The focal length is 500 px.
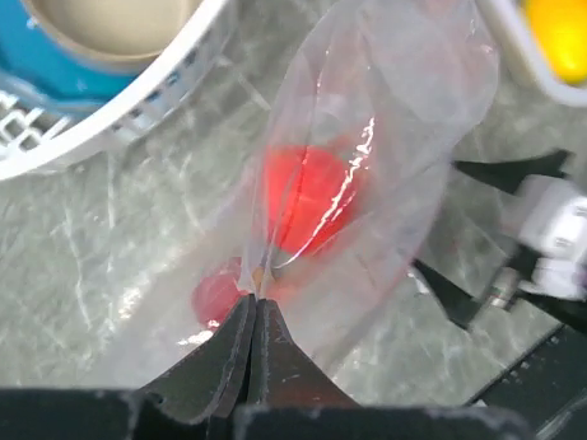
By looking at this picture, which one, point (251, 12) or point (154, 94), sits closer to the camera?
point (154, 94)

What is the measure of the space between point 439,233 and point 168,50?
30.5 cm

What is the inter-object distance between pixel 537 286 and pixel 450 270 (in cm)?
17.2

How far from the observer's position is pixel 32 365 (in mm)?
488

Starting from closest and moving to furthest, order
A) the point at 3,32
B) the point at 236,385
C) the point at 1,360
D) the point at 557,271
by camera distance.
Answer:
the point at 236,385, the point at 557,271, the point at 3,32, the point at 1,360

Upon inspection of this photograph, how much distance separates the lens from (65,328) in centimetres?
49.0

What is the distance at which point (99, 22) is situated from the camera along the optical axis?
0.417m

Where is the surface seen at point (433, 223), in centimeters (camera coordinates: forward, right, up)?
(49.0, 13.6, -0.4)

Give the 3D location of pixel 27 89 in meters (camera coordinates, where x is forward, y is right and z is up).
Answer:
(0.398, -0.214, 0.105)

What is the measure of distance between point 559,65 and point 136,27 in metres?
0.349

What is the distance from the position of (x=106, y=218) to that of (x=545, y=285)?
39.3 centimetres

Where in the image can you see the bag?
[307,195]

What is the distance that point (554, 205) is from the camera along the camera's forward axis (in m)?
0.280

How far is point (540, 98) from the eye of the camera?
49.9 cm

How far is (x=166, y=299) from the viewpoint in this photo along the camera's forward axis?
1.613ft

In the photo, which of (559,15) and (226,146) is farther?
(226,146)

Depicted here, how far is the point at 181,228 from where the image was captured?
0.494 metres

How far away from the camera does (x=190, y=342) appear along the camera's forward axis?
49.0 centimetres
